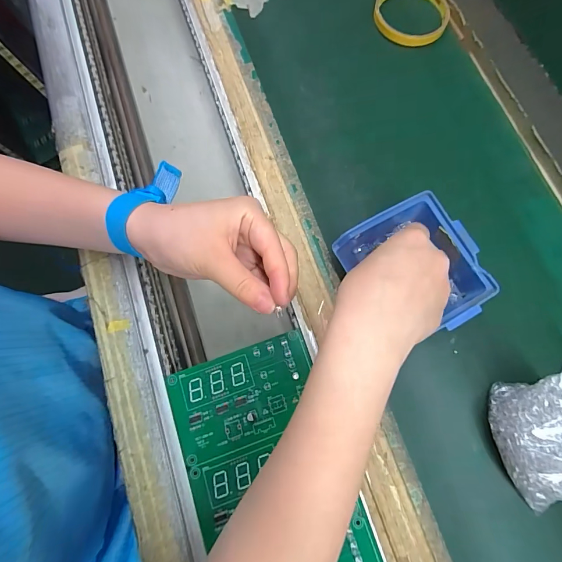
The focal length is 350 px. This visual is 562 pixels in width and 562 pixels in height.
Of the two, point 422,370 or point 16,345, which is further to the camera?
point 422,370

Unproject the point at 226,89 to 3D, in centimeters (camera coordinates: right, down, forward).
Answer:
(-5.7, -20.7, 36.7)

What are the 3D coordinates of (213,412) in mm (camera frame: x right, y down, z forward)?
(-56, 111, 310)

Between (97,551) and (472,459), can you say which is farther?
(97,551)

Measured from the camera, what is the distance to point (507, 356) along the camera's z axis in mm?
297

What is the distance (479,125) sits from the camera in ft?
1.14

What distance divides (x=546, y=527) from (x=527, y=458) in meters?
0.07

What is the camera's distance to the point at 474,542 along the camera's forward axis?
0.869ft

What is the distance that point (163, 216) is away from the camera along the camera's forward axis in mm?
243

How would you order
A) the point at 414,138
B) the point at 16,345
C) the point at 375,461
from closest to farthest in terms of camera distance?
the point at 16,345 → the point at 375,461 → the point at 414,138

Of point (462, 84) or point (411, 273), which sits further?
point (462, 84)

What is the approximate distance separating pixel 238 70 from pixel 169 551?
44.3 cm

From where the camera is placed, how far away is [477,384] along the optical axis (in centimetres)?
29.3

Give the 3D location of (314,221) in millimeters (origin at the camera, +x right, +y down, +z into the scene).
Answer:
(33, -58, 326)

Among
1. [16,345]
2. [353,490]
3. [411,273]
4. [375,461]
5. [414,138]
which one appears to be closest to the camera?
[353,490]

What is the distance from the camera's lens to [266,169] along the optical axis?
34.0cm

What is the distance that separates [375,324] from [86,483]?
264 millimetres

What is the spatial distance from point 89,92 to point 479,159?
42.2 centimetres

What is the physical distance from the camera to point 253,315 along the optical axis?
0.44 metres

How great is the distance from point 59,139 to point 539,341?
500 mm

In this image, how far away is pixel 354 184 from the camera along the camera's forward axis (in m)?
0.33

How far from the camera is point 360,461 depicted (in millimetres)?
198

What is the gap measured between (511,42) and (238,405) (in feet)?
1.39
